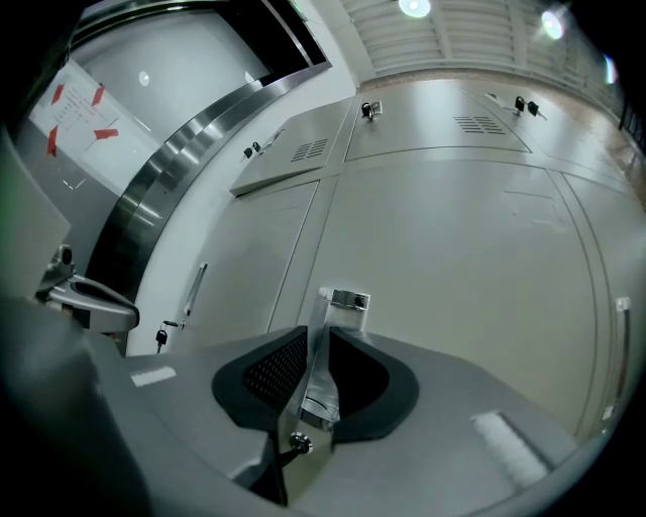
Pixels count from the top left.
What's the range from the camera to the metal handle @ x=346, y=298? It's roughly 0.109 meters from the lens.
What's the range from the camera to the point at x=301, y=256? It's roughly 0.153 meters from the lens.
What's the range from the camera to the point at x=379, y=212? It's roughly 0.135 meters from the lens.
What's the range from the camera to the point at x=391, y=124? It's roughly 0.198 meters from the lens.
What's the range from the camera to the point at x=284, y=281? It's roughly 0.150 meters from the lens.
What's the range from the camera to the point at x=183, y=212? It's roughly 0.279 meters from the lens.
